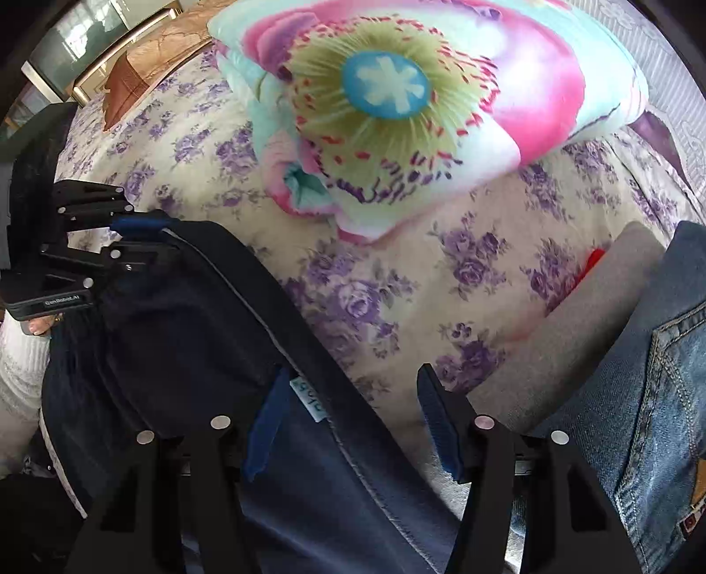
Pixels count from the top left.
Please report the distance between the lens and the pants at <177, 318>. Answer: 6.0 in
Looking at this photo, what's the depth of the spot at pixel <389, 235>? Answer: 6.2 in
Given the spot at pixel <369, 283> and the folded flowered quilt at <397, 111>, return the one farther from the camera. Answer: the spot at pixel <369, 283>
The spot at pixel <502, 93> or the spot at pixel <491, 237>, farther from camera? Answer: the spot at pixel <491, 237>
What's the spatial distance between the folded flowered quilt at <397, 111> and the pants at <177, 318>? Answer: 6.8 in
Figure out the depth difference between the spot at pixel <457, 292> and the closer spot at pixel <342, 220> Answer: 1.2 in
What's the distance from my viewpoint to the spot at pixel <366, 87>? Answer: 3.2 in
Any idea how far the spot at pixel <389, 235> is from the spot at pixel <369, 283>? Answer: 1.2 in
